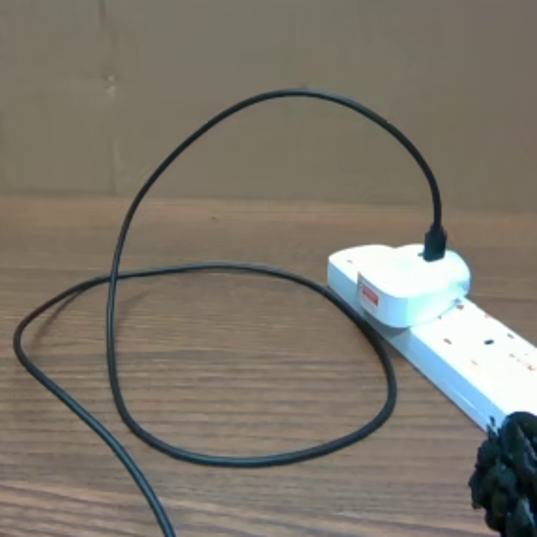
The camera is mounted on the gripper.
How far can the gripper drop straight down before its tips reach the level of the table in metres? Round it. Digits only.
0.19

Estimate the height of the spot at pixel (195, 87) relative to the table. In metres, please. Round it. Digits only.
0.12

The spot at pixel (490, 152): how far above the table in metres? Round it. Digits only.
0.06

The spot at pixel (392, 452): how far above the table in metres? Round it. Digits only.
0.00

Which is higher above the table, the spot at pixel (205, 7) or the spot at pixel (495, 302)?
spot at pixel (205, 7)

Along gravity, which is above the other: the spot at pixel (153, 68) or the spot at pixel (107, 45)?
spot at pixel (107, 45)

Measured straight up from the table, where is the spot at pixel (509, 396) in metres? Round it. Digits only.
0.03

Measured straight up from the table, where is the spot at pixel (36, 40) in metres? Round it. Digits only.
0.16

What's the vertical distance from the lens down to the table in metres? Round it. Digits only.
0.26

